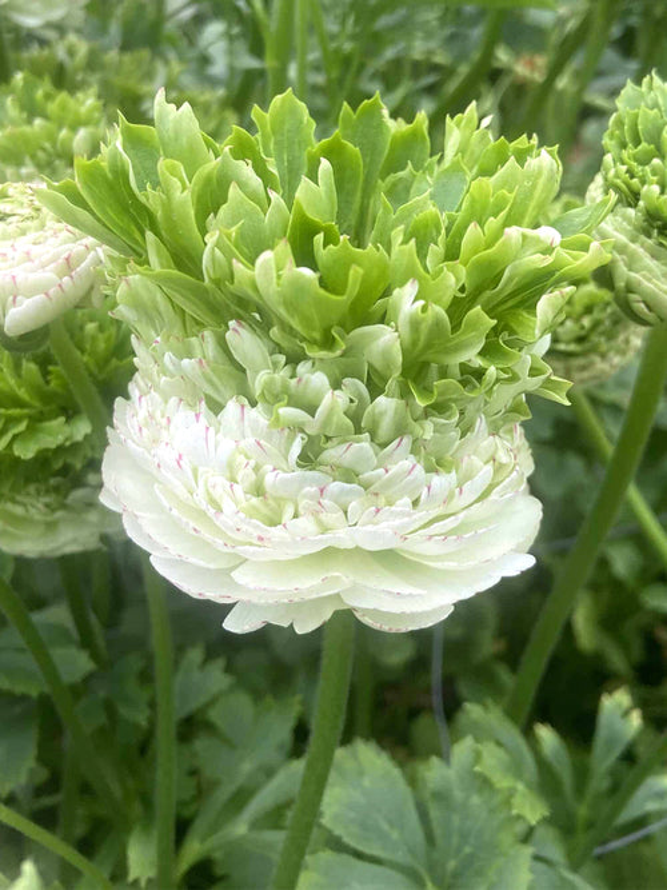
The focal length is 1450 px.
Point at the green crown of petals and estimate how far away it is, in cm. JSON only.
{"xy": [346, 244], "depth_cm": 20.1}
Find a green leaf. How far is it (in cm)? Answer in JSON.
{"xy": [374, 806], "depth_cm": 31.7}
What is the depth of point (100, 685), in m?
0.348
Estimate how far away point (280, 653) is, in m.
0.419
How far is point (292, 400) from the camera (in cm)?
21.4
